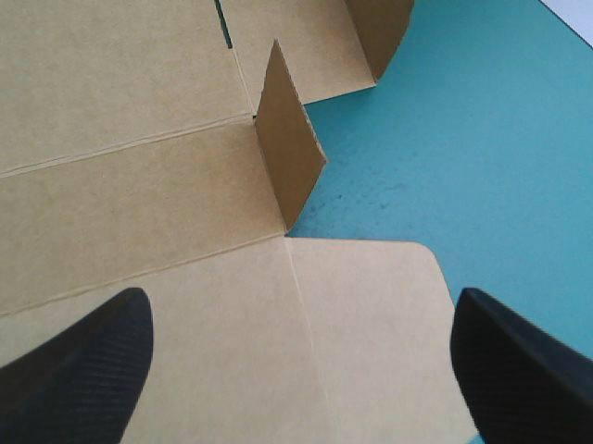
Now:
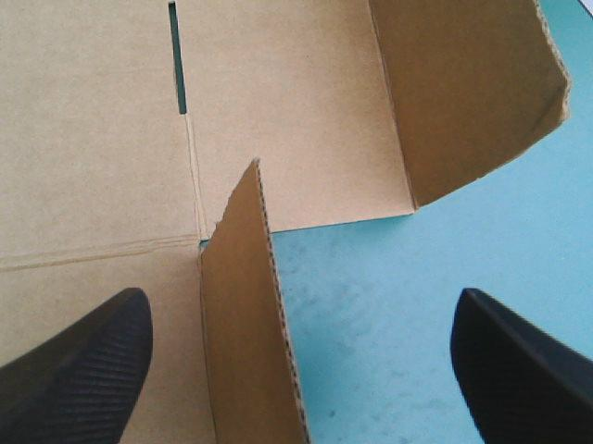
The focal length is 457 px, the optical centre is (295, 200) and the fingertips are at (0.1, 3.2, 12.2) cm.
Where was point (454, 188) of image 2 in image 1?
[390, 58]
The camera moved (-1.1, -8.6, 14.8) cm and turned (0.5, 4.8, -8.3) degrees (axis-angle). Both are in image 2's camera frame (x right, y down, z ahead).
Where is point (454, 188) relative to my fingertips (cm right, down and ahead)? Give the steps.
Match in image 1: (390, 58)
Lens distortion: small
Corrected for the turn = (390, 58) rotated by (-0.5, -4.8, 8.3) degrees = (369, 77)
Parallax in y = 77 - 188 = -111 px
Pixels from centre = 77 - 200 = -123 px
Depth = (focal length * move down - pixels from centre * move ahead) / parallax = (457 * (-8.6) - (-123) * 14.8) / (-111) = (-3930.2 - (-1820.4)) / (-111) = -2109.8 / (-111) = 19.0 cm
Right of the camera = (x - centre x) * depth / focal length = (454 - 295) * 19.0 / 457 = 6.6 cm
Down from the camera = (y - centre y) * depth / focal length = (188 - 200) * 19.0 / 457 = -0.5 cm
From the fingertips = (right, down, depth) - fingertips = (6.6, -0.5, 19.0) - (0.1, 3.2, 12.2) = (6.5, -3.7, 6.8) cm
Is that point where the fingertips would close? no
